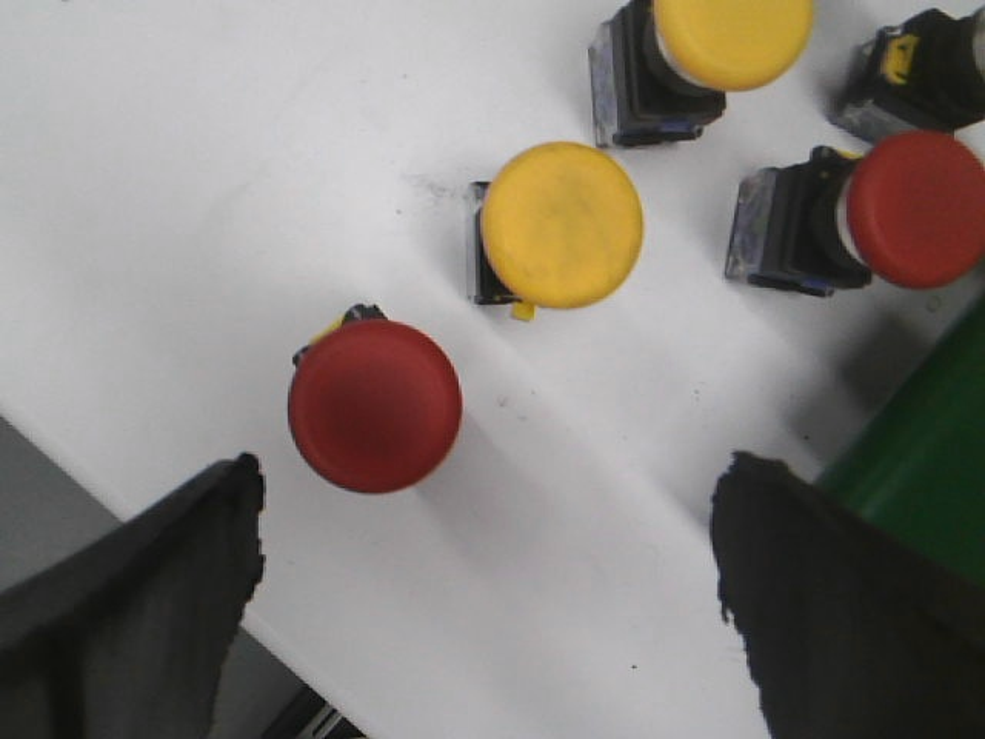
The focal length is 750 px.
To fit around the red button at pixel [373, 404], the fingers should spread 4 cm.
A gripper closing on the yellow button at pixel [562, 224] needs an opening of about 4 cm.
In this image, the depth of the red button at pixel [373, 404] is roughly 17 cm.
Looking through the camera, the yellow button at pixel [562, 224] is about 17 cm away.
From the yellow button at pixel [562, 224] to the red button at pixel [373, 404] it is 6 cm.
